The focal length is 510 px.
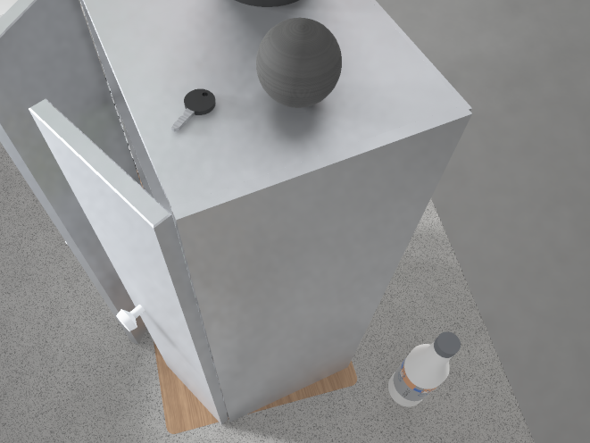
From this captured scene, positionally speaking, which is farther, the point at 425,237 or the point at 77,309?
the point at 425,237

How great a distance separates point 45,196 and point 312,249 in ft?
0.91

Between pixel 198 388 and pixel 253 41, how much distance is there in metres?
0.50

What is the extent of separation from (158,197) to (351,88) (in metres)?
0.22

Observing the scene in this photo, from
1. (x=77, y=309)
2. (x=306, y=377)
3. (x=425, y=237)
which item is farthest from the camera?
(x=425, y=237)

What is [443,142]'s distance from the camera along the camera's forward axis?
14.82 inches

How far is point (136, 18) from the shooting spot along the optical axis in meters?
0.40

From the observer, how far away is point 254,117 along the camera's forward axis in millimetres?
350

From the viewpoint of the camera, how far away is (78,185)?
392 millimetres

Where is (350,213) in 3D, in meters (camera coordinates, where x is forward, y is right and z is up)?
(0.402, 0.043, 0.006)

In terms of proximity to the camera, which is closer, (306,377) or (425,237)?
(306,377)

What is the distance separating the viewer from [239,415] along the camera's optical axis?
0.81 m

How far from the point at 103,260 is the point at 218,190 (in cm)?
39.7

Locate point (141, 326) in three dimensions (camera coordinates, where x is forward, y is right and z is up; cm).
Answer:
(85.6, -26.2, -17.9)

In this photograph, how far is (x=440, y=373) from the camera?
713 millimetres

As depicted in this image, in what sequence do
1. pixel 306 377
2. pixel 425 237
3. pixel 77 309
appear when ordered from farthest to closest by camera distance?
pixel 425 237 > pixel 77 309 > pixel 306 377

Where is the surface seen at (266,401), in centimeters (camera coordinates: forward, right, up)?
(80.8, -4.6, -28.7)

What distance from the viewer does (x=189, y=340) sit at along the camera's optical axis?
48.1 cm

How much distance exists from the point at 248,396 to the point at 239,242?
1.443ft

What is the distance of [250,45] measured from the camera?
39.0 centimetres

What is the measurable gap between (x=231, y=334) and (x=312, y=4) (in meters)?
0.31

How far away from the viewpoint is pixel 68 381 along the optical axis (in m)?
0.83
